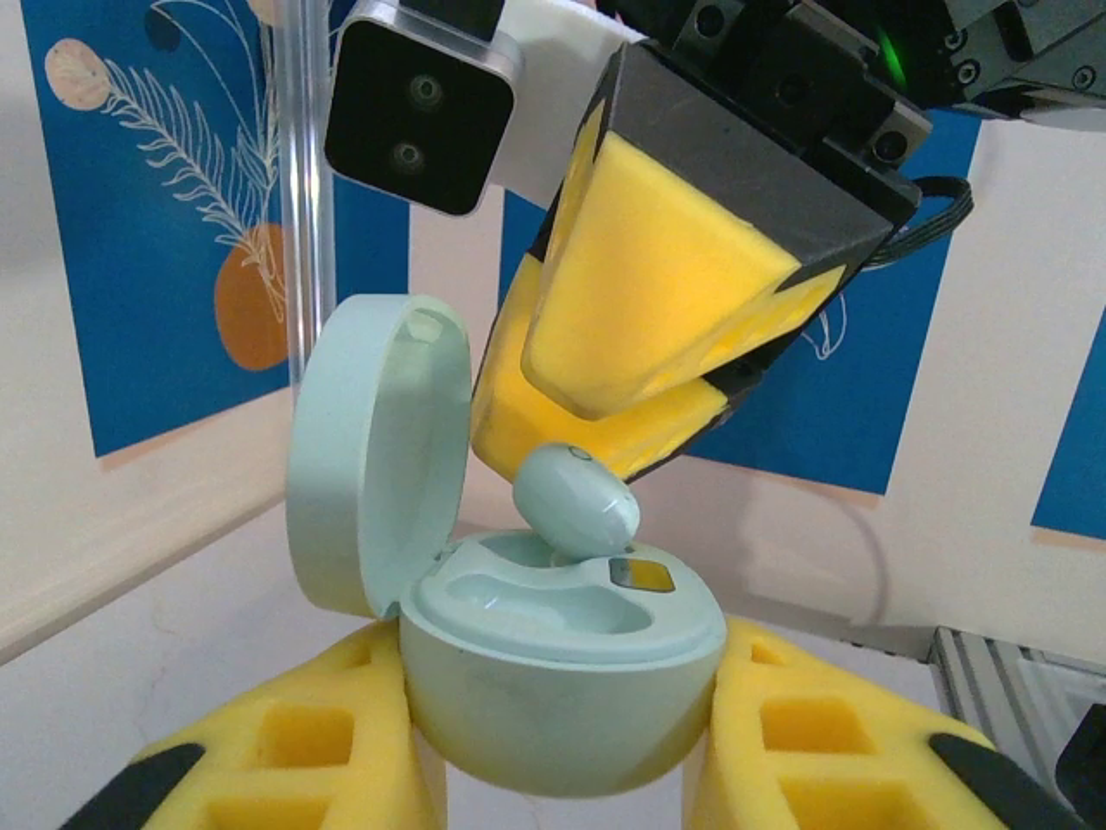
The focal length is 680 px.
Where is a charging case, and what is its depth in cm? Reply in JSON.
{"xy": [562, 673], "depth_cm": 6.5}
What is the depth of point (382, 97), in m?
0.156
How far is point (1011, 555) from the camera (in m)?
0.628
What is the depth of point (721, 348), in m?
0.108
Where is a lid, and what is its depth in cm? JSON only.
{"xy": [398, 519], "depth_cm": 9.4}
